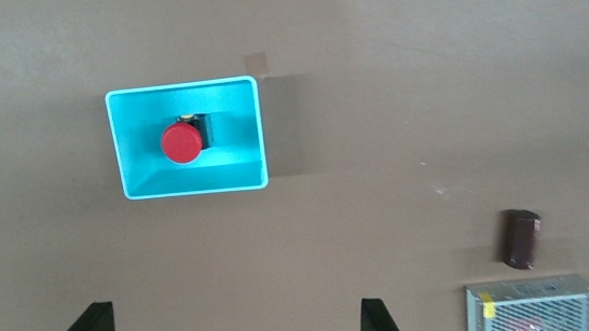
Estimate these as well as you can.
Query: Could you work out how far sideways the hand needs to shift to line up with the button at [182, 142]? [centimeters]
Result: 6.8 cm to the left
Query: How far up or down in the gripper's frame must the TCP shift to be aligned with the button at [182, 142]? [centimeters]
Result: 5.1 cm up
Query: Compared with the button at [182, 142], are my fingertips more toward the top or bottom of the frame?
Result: bottom
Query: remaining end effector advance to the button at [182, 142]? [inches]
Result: 9.2 in
